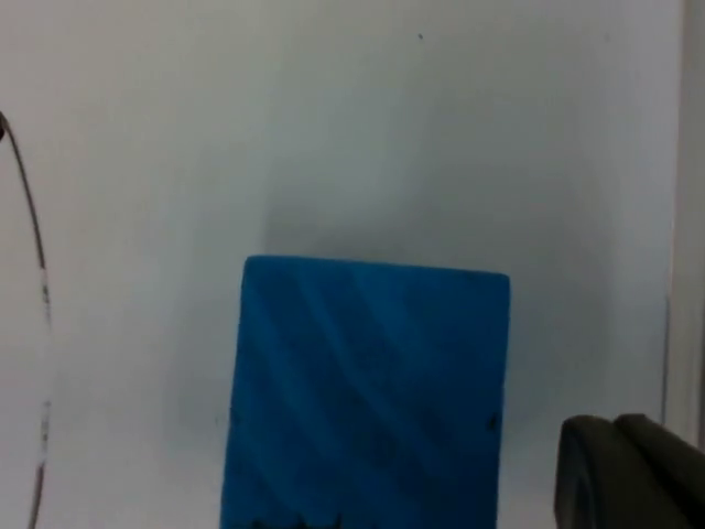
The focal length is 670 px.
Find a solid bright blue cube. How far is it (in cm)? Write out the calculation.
Pixel: (366, 410)
Edge pixels: (233, 391), (501, 408)
Span in pixels = sqrt((501 - 233)**2 + (408 - 391)**2) = 269 px
Physical span ~ 4.9 cm
Distance = focal length * physical span / span in pixels = 670 * 4.9 / 269 = 12.2 cm
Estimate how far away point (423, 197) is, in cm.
17.9
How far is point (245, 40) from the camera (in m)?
0.181
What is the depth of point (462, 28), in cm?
18.3
